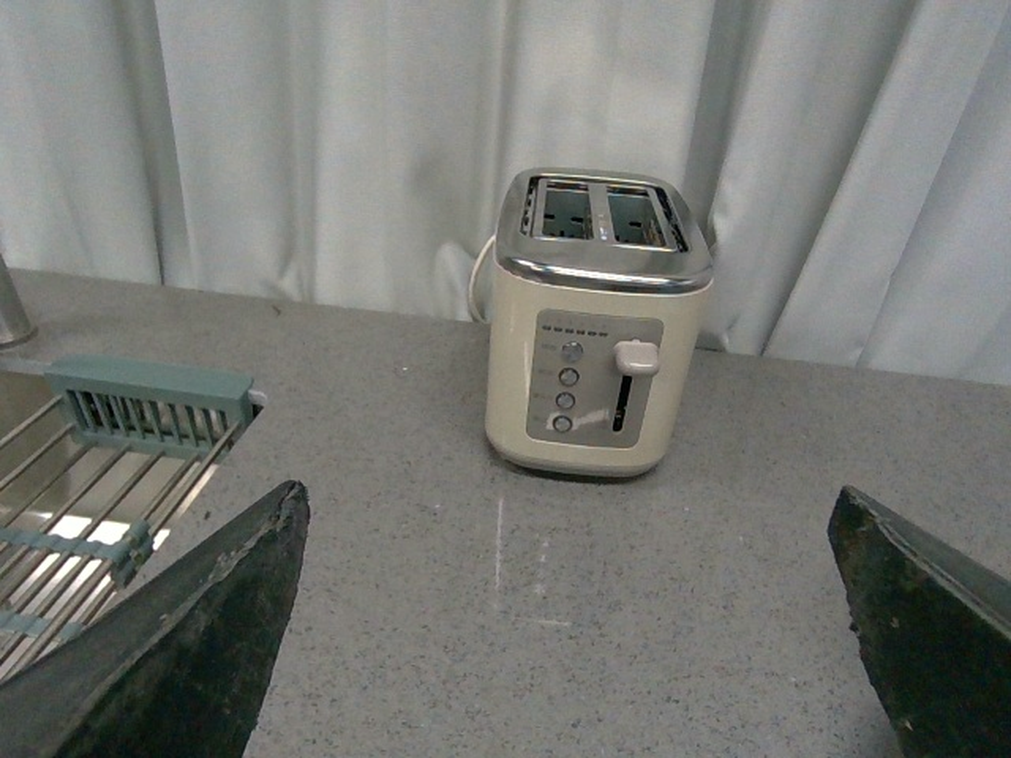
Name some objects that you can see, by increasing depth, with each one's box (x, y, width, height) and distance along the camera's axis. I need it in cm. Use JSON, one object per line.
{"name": "cream toaster", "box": [485, 169, 227, 308], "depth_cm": 40.0}
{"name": "metal sink", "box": [0, 371, 224, 310], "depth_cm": 51.6}
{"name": "metal dish rack", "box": [0, 357, 254, 324], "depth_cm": 54.7}
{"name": "white curtain", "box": [0, 0, 1011, 384], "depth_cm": 57.3}

